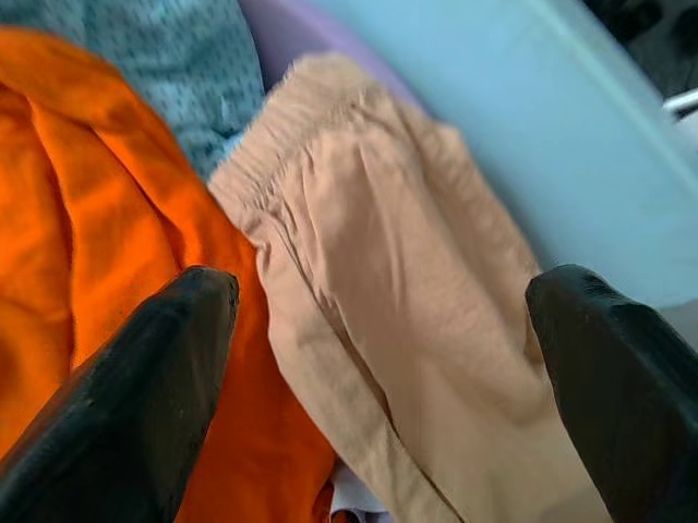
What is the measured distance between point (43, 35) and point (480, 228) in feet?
0.626

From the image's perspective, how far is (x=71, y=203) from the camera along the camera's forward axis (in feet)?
0.507

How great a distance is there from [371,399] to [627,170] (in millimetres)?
137

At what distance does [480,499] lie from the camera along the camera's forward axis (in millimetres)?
146

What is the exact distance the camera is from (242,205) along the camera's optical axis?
0.166 meters

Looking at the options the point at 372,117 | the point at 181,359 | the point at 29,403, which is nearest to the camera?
the point at 181,359

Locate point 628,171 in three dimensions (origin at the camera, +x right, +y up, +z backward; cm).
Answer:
(11.3, 3.5, -17.6)

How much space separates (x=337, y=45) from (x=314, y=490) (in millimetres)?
193

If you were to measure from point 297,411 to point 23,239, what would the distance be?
0.372ft

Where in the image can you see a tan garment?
[405,317]

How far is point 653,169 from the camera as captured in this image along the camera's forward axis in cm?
17.1

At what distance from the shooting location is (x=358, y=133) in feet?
0.532

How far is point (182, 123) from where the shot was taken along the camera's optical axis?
0.661 feet

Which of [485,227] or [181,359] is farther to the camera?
[485,227]

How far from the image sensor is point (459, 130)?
0.207 metres

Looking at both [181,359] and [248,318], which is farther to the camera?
[248,318]

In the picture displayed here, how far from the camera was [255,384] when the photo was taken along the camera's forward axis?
0.519 ft

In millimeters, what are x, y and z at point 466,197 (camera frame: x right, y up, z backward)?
(47, 24, -178)
